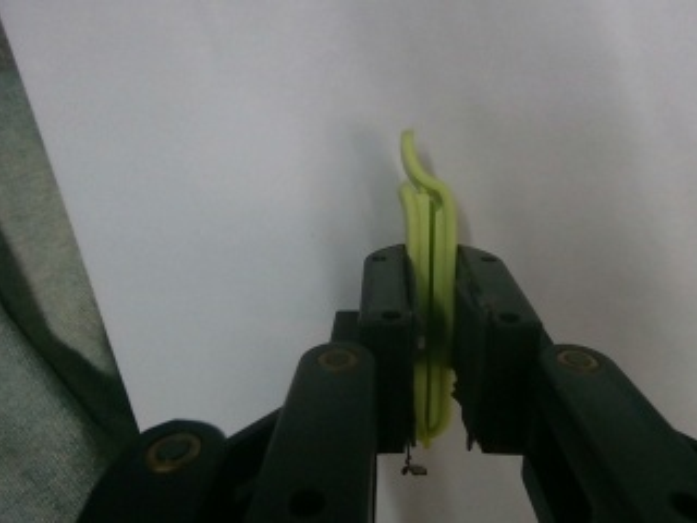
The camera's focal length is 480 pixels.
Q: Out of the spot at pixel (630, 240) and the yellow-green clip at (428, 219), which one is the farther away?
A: spot at pixel (630, 240)
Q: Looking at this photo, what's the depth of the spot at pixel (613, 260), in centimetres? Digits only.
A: 11.8
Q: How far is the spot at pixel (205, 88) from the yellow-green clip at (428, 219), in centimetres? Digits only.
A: 7.1
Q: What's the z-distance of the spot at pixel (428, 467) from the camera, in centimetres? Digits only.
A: 12.2
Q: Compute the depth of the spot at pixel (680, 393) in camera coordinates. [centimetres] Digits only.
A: 11.8
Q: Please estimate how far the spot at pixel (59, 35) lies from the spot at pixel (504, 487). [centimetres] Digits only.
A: 16.1
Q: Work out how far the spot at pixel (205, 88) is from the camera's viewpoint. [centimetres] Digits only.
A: 12.1
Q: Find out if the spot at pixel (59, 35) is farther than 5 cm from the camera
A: yes
